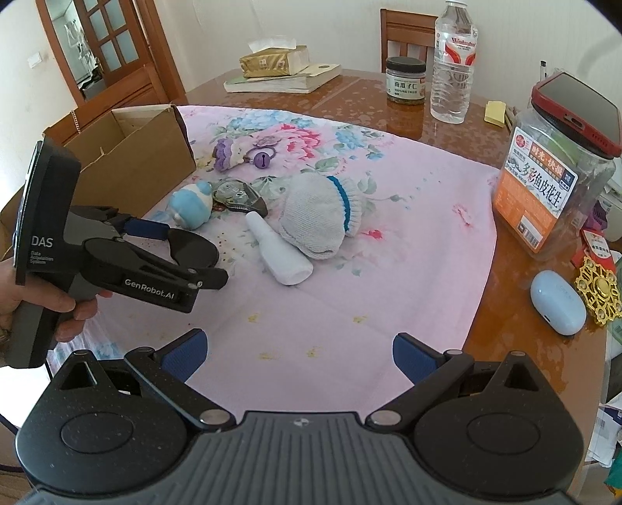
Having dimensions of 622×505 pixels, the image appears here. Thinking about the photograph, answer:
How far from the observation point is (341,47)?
1.088m

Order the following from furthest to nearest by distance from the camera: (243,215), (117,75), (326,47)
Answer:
(117,75) → (326,47) → (243,215)

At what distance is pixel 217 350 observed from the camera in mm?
211

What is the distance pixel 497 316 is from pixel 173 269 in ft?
0.820

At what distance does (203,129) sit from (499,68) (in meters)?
1.133

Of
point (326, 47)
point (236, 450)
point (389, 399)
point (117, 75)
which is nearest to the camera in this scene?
point (236, 450)

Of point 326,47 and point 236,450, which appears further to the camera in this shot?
point 326,47

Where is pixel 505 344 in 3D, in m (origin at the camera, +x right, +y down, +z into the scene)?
(0.157, 0.060, 0.176)

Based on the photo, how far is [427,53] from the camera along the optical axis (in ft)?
2.834

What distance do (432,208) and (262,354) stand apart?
0.687 feet

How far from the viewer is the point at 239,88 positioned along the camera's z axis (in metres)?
0.566

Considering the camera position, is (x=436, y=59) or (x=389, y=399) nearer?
(x=389, y=399)

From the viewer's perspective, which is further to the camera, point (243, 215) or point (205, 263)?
point (243, 215)

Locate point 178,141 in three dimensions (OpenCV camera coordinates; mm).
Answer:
(-161, -164, 331)

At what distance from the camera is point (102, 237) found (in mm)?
175

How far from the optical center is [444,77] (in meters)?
0.318

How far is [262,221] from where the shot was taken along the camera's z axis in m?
0.269

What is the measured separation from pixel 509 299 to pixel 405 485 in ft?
0.738

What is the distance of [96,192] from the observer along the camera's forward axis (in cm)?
25.9

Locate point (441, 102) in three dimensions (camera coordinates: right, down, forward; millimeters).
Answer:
(216, -254, 355)

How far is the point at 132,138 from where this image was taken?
27.0 centimetres

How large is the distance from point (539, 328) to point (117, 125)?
65.6cm

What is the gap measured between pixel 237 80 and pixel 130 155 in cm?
43.4
